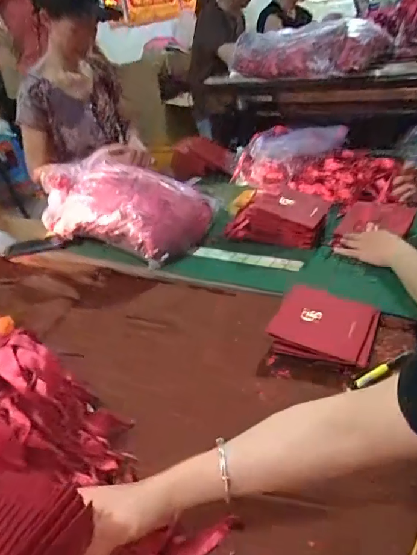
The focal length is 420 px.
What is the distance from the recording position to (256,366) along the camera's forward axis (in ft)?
2.163

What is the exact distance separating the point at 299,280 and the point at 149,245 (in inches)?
12.80

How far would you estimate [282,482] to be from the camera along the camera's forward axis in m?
0.396

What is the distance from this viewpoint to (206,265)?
0.929m

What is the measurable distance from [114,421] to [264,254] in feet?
1.675

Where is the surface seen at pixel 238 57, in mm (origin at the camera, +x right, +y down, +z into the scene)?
(118, -857, 1633)

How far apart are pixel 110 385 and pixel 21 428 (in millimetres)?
213

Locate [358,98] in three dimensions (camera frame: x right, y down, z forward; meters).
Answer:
(0.508, -0.605, 1.417)

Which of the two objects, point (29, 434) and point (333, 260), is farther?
point (333, 260)

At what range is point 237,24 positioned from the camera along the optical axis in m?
2.033

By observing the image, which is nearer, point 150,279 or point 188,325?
point 188,325

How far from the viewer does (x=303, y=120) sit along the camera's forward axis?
1.545 meters

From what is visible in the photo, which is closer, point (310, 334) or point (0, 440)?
point (0, 440)

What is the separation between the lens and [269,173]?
51.73 inches

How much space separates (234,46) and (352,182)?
940 millimetres

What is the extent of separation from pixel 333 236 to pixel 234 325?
35.3 centimetres

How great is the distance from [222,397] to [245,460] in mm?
234

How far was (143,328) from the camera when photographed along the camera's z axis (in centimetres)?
73.8

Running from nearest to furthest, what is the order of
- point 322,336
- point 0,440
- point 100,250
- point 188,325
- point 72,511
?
1. point 72,511
2. point 0,440
3. point 322,336
4. point 188,325
5. point 100,250

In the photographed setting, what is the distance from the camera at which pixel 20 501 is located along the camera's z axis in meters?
0.353

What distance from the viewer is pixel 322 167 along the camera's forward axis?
3.981 feet

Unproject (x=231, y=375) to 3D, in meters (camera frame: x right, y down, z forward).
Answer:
(0.035, 0.153, 0.657)

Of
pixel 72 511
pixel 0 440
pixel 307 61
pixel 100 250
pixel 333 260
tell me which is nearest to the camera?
pixel 72 511
